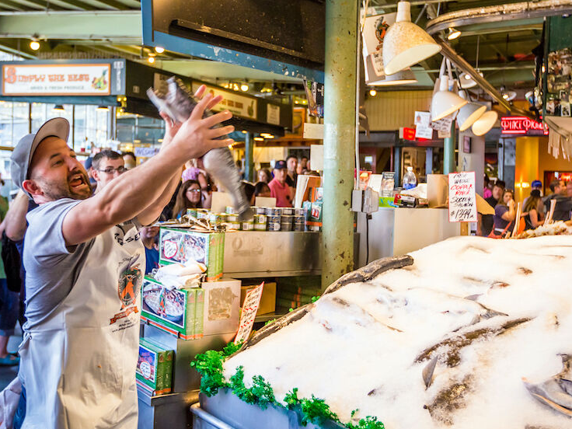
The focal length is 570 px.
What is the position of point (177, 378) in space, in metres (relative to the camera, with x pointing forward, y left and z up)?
(2.92, 0.55, -0.83)

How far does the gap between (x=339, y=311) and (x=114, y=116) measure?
1287 centimetres

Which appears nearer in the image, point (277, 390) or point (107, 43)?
point (277, 390)

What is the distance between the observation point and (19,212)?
435 cm

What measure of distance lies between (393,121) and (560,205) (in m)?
7.58

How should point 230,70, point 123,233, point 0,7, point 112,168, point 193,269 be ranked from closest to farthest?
point 123,233
point 193,269
point 112,168
point 0,7
point 230,70

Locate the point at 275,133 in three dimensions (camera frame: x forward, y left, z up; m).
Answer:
(13.58, 0.25, 1.94)

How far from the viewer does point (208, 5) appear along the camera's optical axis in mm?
3341

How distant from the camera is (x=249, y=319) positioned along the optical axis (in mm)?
3167

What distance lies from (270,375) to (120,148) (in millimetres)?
10429

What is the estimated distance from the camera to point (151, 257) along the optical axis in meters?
4.53

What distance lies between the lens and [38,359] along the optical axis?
2026mm

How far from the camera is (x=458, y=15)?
16.1 ft

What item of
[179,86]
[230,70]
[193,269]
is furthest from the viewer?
[230,70]

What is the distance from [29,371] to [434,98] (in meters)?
5.24

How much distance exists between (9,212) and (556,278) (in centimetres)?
391

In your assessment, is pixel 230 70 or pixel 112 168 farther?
pixel 230 70

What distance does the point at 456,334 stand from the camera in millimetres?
2243

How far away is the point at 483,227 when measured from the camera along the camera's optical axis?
10.1 meters

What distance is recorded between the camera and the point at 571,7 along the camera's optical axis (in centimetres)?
474

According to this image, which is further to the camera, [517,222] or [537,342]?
[517,222]

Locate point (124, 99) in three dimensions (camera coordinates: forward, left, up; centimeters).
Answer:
(979, 278, 199)

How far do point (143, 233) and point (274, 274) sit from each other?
1.31 metres
